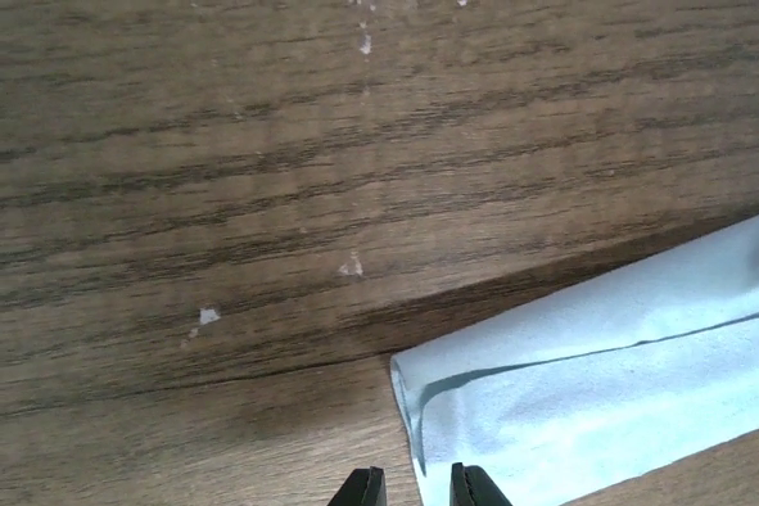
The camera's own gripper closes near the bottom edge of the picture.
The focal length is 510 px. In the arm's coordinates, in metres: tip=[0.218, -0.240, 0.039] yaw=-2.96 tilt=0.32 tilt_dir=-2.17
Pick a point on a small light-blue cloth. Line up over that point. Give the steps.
Small light-blue cloth: pixel (658, 360)
Spot straight below the gripper: (389, 423)
Gap right in the picture ≈ 0.073 m
Gap up in the picture ≈ 0.012 m
Picture right, in the arm's axes = (cos(yaw), sin(yaw)) = (cos(-2.96), sin(-2.96)) = (-0.984, -0.181)
Picture up, in the arm's axes = (-sin(yaw), cos(yaw)) = (0.181, -0.984)
Move = gap right × picture right + gap up × picture up = 0.073 × (-0.984, -0.181) + 0.012 × (0.181, -0.984) = (-0.070, -0.025) m
New position = tip + move = (0.218, -0.240) + (-0.070, -0.025) = (0.148, -0.265) m
Distance to move = √((-0.070)² + (-0.025)²) = 0.074 m
Lined up to begin with (within 0.02 m)? 0.074 ≥ 0.02, so no
